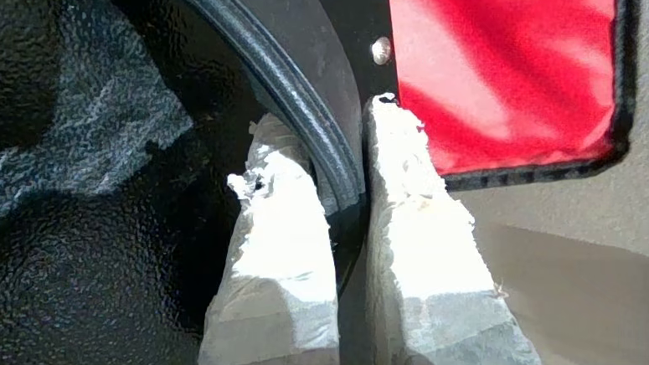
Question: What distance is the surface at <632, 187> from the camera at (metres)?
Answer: Approximately 0.324 metres.

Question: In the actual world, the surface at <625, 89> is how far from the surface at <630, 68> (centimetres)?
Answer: Straight line: 1.3 centimetres.

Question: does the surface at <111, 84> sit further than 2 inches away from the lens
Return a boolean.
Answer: True

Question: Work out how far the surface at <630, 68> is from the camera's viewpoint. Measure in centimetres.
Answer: 27.2 centimetres or so.

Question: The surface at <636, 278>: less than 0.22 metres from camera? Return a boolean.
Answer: False

